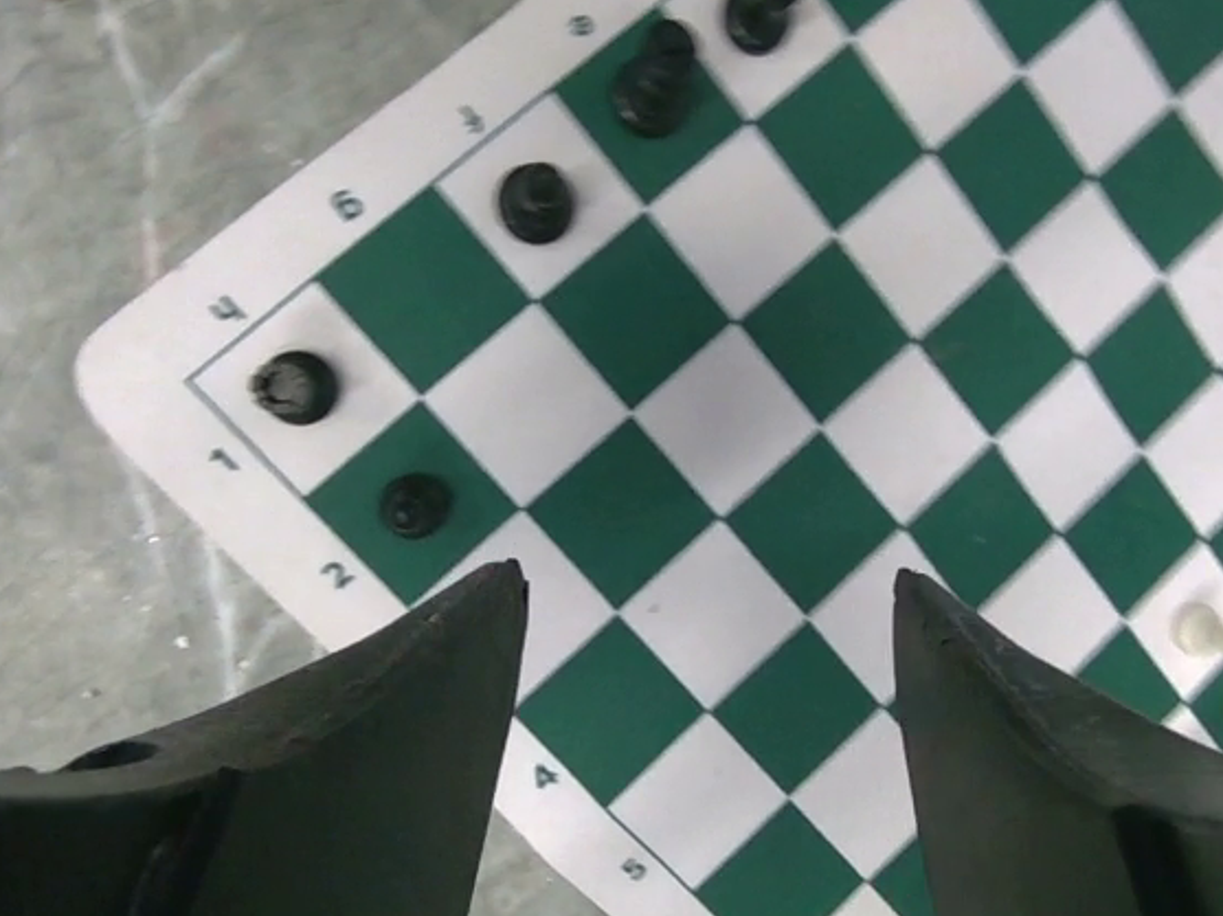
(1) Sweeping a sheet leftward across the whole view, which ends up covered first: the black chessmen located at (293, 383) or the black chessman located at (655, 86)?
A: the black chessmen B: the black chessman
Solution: B
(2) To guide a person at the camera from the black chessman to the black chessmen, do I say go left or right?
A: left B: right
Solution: A
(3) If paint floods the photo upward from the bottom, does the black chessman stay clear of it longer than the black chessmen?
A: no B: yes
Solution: B
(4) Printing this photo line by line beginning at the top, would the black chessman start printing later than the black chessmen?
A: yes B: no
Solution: B
